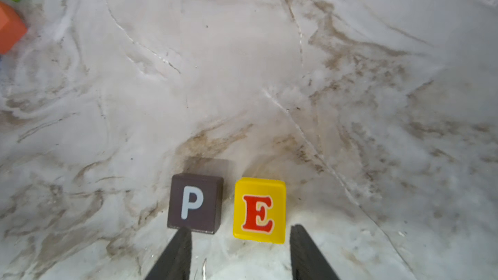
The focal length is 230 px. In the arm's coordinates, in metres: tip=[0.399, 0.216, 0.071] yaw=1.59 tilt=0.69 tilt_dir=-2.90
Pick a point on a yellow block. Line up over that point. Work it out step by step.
Yellow block: at (258, 219)
Spot straight below the gripper: (254, 218)
Gap right in the image ≈ 0.002 m
Gap up in the image ≈ 0.000 m
Image right, in the arm's axes = (cos(yaw), sin(yaw)) = (cos(1.59), sin(1.59)) = (-0.019, 1.000)
Image up, in the arm's axes = (-sin(yaw), cos(yaw)) = (-1.000, -0.019)
Move = gap right × image right + gap up × image up = 0.002 × (-0.019, 1.000) + 0.000 × (-1.000, -0.019) = (0.000, 0.002) m
Goal = tip + move = (0.399, 0.216) + (0.000, 0.002) = (0.399, 0.218) m
Length of the move = √(0.000² + 0.002²) = 0.002 m
Lined up to begin with (within 0.02 m)? 0.002 < 0.02, so yes
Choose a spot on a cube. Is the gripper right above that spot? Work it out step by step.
Cube: at (196, 191)
Spot straight below the gripper: (254, 218)
Gap right in the image ≈ -0.036 m
Gap up in the image ≈ 0.012 m
Image right, in the arm's axes = (cos(yaw), sin(yaw)) = (cos(1.59), sin(1.59)) = (-0.019, 1.000)
Image up, in the arm's axes = (-sin(yaw), cos(yaw)) = (-1.000, -0.019)
Move = gap right × image right + gap up × image up = -0.036 × (-0.019, 1.000) + 0.012 × (-1.000, -0.019) = (-0.011, -0.036) m
Goal = tip + move = (0.399, 0.216) + (-0.011, -0.036) = (0.388, 0.180) m
Length of the move = √((-0.011)² + (-0.036)²) = 0.038 m
Lined up (within 0.02 m)? 0.038 ≥ 0.02, so no
